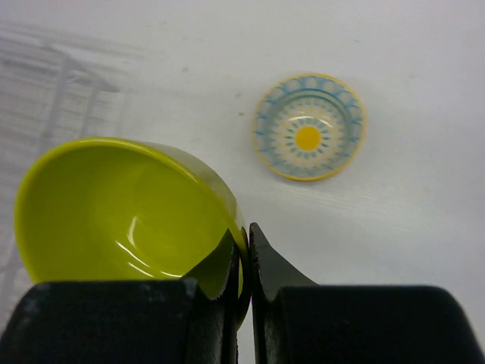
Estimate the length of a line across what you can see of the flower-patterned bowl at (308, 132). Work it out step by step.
True span ≈ 12.0 cm
Edges: (254, 127), (365, 127)
Apparent span = 365 - 254 = 111 px
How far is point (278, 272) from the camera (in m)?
0.085
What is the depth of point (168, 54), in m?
0.433
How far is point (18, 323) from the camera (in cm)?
3.2
